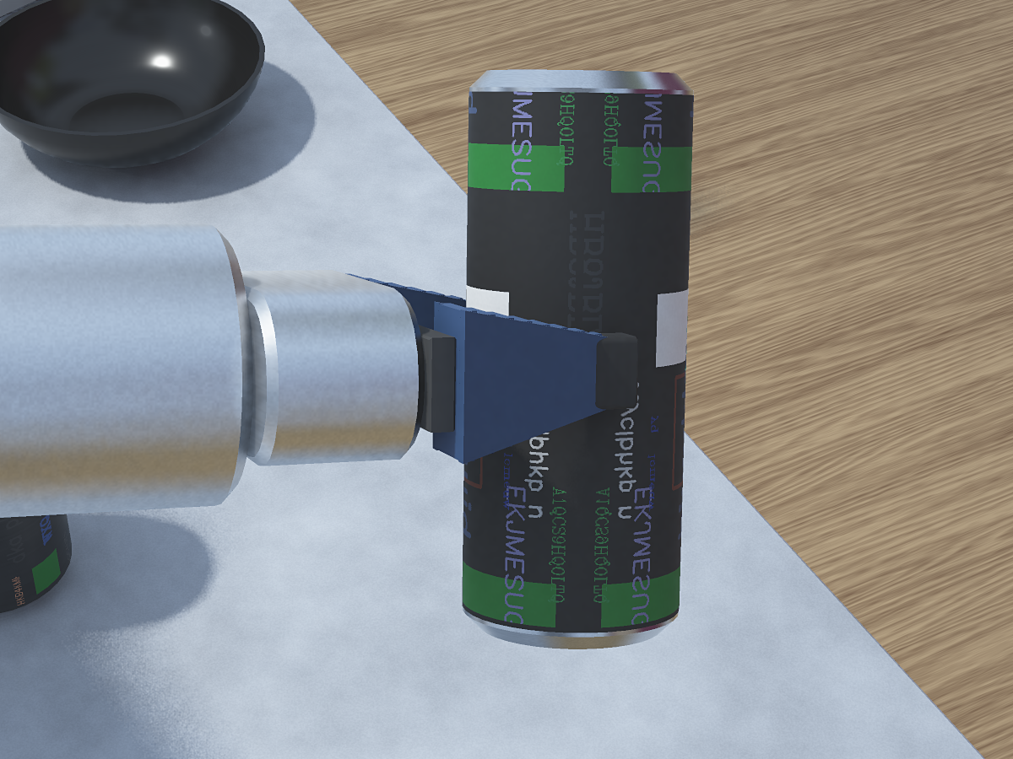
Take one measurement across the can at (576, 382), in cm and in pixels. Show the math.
Real size ~ 13.3 cm
Opposite edges: (572, 649), (581, 70)
Apparent size = sqrt((581 - 572)**2 + (649 - 70)**2) = 579 px
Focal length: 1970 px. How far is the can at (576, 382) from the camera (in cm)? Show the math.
Depth = focal length * real size / apparent size = 1970 * 13.3 / 579 = 45.3 cm
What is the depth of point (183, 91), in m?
1.12
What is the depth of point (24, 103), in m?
1.09
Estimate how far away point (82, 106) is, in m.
1.11
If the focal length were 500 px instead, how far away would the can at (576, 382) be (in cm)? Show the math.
Depth = focal length * real size / apparent size = 500 * 13.3 / 579 = 11.5 cm
